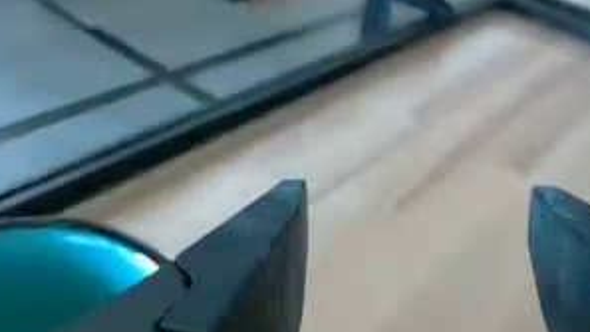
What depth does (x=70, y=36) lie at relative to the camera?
2360mm

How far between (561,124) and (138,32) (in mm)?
2090

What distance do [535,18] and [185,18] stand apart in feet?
6.50

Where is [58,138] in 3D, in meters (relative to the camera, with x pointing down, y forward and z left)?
(-0.082, 1.885, 0.654)

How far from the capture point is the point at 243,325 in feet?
0.23

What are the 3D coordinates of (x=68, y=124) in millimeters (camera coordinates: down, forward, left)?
(-125, 1945, 648)

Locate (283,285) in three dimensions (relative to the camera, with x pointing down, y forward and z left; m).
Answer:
(0.016, 0.088, 0.001)

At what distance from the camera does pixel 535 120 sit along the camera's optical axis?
1.825 ft

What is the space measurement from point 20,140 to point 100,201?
1584mm

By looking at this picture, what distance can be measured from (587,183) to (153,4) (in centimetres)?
240.2

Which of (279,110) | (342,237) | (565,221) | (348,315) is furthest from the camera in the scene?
(279,110)

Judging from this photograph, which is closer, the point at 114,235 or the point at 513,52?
the point at 114,235

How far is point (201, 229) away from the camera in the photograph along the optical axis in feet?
1.31

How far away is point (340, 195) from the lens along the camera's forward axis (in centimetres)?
43.9

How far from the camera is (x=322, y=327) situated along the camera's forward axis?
346mm

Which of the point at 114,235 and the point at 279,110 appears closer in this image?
the point at 114,235

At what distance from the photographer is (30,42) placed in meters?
2.30

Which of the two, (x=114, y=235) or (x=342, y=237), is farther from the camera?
(x=342, y=237)

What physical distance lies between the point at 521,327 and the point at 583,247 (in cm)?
29.8

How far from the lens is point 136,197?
16.44 inches

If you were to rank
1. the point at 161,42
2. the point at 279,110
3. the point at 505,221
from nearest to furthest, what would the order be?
the point at 505,221
the point at 279,110
the point at 161,42

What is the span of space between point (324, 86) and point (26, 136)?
5.005 ft

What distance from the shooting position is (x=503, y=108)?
0.57 metres
